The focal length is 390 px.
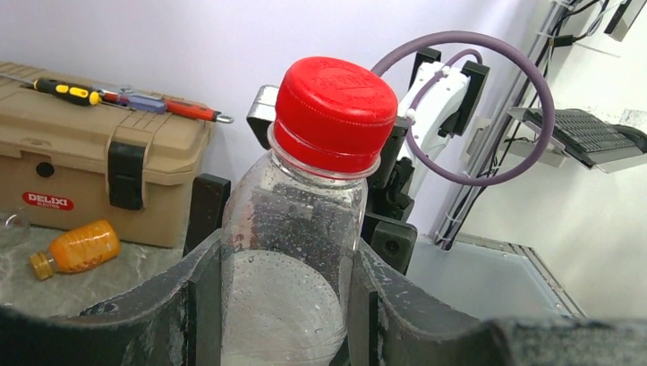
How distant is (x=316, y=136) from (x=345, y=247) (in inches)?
1.46

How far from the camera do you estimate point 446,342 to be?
44mm

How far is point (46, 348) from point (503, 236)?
1208 millimetres

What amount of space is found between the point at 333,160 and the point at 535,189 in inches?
44.49

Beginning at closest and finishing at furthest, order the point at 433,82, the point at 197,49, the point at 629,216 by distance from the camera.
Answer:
the point at 433,82
the point at 197,49
the point at 629,216

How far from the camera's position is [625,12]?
60.1 centimetres

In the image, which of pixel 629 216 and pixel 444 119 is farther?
pixel 629 216

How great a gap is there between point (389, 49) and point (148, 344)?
2.538 feet

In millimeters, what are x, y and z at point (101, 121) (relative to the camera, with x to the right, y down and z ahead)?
(-340, -95, 575)

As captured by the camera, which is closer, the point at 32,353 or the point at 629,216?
the point at 32,353

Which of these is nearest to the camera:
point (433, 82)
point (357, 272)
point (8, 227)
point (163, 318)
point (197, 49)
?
point (163, 318)

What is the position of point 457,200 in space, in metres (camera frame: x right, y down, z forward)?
(0.304, 0.041, 0.890)

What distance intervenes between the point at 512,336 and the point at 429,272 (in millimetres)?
842

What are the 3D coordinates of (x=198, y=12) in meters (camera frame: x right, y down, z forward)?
(-0.232, -0.314, 0.708)

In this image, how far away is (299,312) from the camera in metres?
0.114

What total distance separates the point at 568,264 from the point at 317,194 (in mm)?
1374

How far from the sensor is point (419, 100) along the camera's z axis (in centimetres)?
45.2

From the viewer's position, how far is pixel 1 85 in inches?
23.13

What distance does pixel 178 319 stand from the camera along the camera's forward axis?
78 millimetres

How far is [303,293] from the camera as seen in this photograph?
112mm

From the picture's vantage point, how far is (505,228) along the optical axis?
3.624 feet

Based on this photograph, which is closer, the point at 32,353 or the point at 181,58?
the point at 32,353

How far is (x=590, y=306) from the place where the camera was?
4.306 feet
